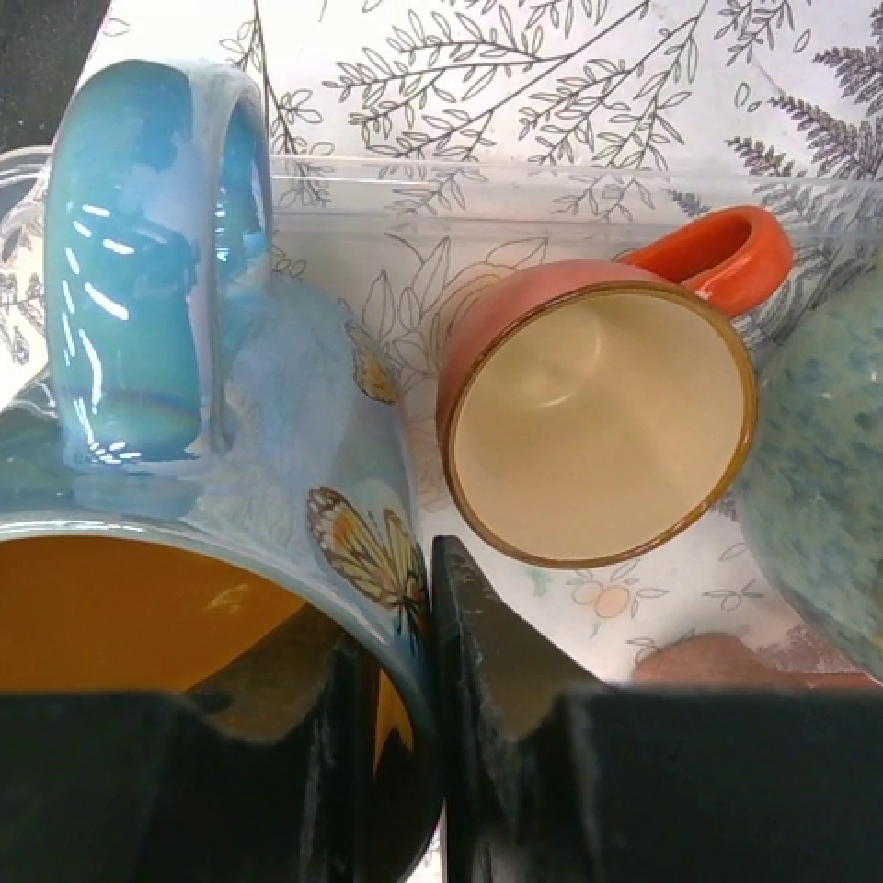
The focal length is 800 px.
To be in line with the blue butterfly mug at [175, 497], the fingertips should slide 26 mm left.
